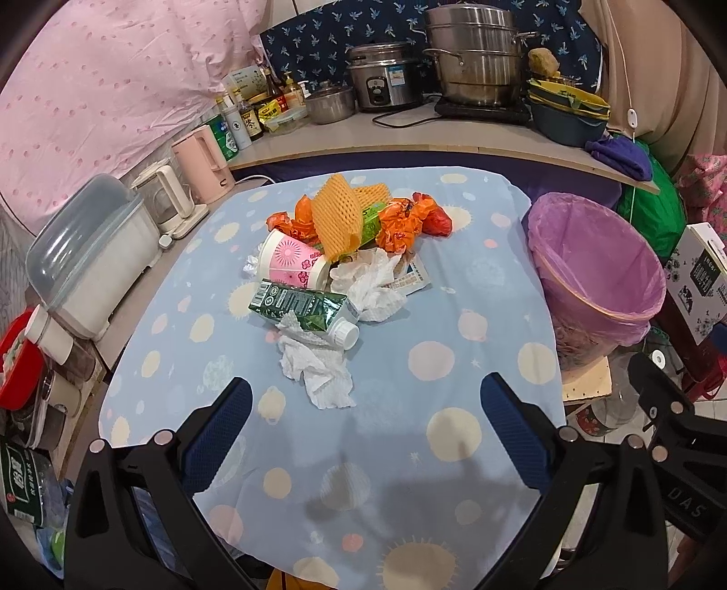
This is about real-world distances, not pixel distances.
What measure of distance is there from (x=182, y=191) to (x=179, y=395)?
1.907 ft

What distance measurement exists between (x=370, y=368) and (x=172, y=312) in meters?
0.371

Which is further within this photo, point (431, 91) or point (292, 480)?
point (431, 91)

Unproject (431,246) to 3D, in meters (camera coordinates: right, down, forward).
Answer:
(0.097, -0.068, 0.387)

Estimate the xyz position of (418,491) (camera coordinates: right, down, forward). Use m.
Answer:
(0.048, 0.175, 0.200)

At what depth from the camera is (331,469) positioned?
0.227 meters

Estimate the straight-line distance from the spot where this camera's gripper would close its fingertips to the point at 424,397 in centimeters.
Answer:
15.5

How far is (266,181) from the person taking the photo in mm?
760

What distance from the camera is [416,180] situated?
51.2 centimetres

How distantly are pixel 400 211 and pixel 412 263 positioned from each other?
74mm

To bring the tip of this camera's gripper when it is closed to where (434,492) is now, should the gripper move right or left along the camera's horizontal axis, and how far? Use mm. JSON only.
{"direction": "right", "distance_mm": 62}

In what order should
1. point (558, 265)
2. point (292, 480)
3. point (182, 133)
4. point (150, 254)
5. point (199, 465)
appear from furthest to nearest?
1. point (182, 133)
2. point (150, 254)
3. point (558, 265)
4. point (292, 480)
5. point (199, 465)

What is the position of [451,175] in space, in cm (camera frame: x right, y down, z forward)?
(17.8, -24.1, 51.0)

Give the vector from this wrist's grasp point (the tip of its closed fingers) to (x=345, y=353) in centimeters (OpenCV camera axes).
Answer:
(-2.0, 3.1, 17.6)

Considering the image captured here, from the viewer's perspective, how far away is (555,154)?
46.9 cm

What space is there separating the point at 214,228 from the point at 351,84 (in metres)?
0.972

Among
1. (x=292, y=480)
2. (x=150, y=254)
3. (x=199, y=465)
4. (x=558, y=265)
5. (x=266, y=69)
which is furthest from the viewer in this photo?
(x=266, y=69)

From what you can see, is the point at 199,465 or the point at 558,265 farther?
the point at 558,265

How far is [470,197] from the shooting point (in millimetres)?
444

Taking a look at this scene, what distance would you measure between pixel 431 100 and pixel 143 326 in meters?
1.149

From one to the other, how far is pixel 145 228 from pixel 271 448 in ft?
2.168

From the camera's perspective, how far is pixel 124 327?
468 millimetres

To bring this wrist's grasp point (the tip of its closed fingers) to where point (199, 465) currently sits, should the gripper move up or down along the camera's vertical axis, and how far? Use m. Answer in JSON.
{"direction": "down", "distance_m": 0.018}

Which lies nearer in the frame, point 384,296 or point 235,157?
point 384,296

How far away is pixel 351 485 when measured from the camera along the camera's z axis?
213 millimetres

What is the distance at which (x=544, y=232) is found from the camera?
13.89 inches

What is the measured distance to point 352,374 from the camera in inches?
11.36
